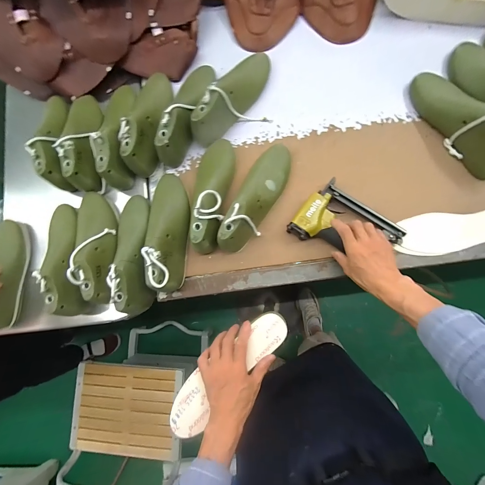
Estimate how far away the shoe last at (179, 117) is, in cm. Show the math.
Edge pixels: (203, 65), (165, 166)
Physical size ≈ 24.2 cm
Size in the image = √((203 − 165)² + (166 − 65)²) = 108 px
Focal length ≈ 240 px
Distance = focal length × physical size / size in the image = 240 × 24.2 / 108 = 53.8 cm
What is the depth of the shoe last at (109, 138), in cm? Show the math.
Edge pixels: (121, 86), (119, 190)
Physical size ≈ 24.0 cm
Size in the image = √((121 − 119)² + (190 − 86)²) = 104 px
Distance = focal length × physical size / size in the image = 240 × 24.0 / 104 = 55.4 cm
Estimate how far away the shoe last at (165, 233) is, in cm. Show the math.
Edge pixels: (170, 173), (160, 292)
Physical size ≈ 24.9 cm
Size in the image = √((170 − 160)² + (292 − 173)²) = 119 px
Distance = focal length × physical size / size in the image = 240 × 24.9 / 119 = 50.2 cm
